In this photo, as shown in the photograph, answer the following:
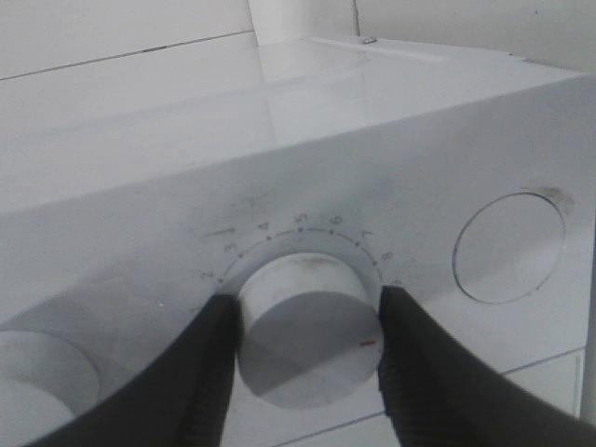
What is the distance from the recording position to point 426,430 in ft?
0.26

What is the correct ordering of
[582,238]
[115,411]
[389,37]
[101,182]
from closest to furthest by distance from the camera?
[115,411] → [101,182] → [582,238] → [389,37]

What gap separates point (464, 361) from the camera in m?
0.09

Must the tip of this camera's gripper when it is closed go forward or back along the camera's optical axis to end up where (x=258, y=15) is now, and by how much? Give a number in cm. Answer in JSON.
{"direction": "forward", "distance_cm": 67.6}

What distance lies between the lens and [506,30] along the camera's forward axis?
0.18m

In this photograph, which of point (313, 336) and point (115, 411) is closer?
point (115, 411)

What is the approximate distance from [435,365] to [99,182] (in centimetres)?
8.3

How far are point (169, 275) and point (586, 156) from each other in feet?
0.37

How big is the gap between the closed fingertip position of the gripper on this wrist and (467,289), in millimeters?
52

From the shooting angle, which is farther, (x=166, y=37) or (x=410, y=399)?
(x=166, y=37)

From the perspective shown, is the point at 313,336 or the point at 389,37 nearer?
the point at 313,336

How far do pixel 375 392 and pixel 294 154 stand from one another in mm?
59

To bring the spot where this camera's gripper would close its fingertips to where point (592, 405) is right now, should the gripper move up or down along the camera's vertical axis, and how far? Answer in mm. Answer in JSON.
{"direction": "down", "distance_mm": 44}

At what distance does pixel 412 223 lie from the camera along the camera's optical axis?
0.12 metres

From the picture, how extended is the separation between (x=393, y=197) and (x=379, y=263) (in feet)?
0.06

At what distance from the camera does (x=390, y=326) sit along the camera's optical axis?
0.339ft

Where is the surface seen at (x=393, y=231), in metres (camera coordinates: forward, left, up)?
(0.123, -0.025, -0.007)

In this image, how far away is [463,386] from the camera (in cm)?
8.0

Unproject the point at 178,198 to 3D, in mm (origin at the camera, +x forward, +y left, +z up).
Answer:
(107, 28, 2)

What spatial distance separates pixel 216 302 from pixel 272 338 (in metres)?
0.01

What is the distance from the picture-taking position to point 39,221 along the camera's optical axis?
0.11 metres

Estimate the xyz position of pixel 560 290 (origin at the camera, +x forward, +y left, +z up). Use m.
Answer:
(0.143, -0.080, -0.026)

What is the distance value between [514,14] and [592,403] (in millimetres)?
150

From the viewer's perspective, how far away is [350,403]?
0.476 ft

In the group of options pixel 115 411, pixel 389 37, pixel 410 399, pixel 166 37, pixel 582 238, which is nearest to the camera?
pixel 115 411

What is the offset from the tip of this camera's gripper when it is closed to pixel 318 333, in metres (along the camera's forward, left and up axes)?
(-0.011, -0.005, 0.001)

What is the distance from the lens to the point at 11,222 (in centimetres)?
10.5
